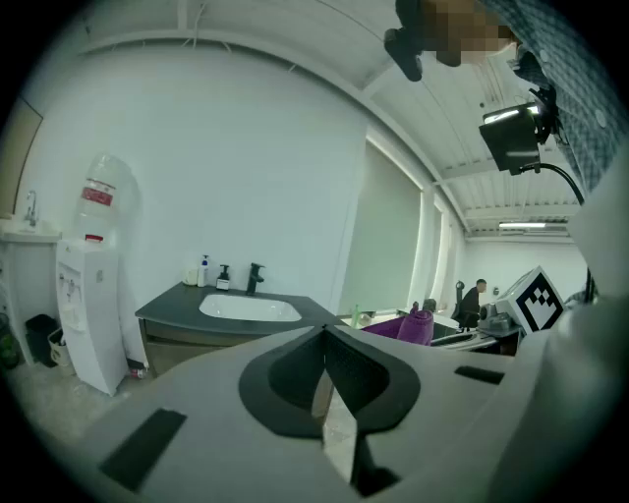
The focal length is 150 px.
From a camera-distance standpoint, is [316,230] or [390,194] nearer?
[316,230]

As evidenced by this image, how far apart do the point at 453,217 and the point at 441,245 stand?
99.1 cm

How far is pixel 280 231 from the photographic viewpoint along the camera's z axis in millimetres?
988

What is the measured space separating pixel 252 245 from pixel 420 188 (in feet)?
10.398

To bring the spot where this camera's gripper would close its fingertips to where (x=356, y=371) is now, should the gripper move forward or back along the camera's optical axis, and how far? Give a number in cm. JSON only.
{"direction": "back", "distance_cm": 4.1}

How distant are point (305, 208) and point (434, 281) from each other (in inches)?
150.23

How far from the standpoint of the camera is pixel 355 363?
2.79 inches

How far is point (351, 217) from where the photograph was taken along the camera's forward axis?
4.277 feet

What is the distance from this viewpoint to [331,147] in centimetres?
116.1

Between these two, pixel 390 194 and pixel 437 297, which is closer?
pixel 390 194

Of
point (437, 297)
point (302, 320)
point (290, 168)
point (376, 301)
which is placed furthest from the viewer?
point (437, 297)

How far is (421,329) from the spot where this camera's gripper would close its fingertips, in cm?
9.4

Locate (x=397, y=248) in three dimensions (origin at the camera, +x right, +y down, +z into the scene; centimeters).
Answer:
(116.4, -7.1, 205.1)

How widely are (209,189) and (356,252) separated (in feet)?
4.677

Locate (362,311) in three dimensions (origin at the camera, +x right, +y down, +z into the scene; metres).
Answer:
(0.532, 0.729, 1.720)

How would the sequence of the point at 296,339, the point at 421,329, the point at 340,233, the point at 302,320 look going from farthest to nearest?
the point at 340,233
the point at 302,320
the point at 421,329
the point at 296,339

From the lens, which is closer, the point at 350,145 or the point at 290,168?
the point at 290,168

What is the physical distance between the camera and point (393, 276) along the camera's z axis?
2.038 metres

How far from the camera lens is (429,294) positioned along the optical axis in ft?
9.879

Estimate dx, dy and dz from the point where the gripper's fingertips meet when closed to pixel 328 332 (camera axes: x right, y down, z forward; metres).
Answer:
(-0.001, 0.003, -0.012)

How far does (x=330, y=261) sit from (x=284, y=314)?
596 millimetres

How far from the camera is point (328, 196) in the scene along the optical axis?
1.171 metres

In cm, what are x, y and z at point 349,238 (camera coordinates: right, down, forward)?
(27.3, -13.1, 130.6)

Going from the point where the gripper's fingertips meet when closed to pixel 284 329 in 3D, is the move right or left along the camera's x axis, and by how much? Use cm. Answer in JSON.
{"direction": "left", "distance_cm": 14.4}

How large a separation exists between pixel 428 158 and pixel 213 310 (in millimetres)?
3491

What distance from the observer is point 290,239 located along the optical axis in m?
1.028

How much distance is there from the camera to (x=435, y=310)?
9.247 feet
